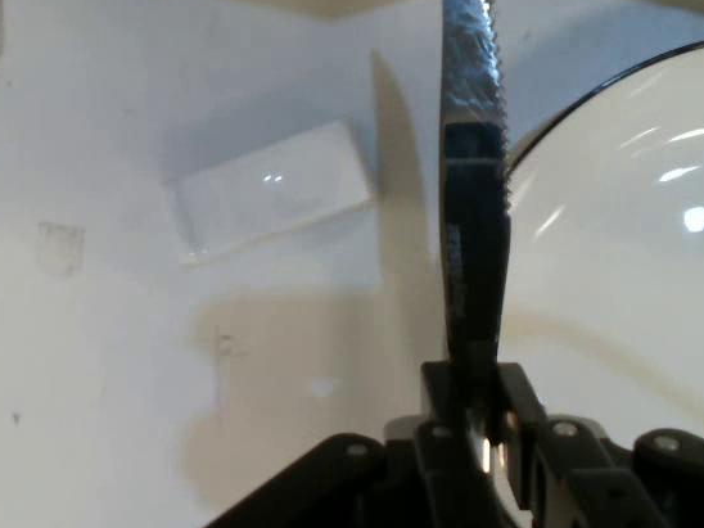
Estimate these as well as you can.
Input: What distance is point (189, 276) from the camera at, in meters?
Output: About 0.293 meters from the camera.
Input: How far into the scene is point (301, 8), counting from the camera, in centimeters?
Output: The camera is 28.4 centimeters from point (301, 8).
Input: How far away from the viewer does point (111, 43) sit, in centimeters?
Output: 29.6 centimeters, roughly.
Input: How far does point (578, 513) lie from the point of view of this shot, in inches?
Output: That's 4.3 inches.
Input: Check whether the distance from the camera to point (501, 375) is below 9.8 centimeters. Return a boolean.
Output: False
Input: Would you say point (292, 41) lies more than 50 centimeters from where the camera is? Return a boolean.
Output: False
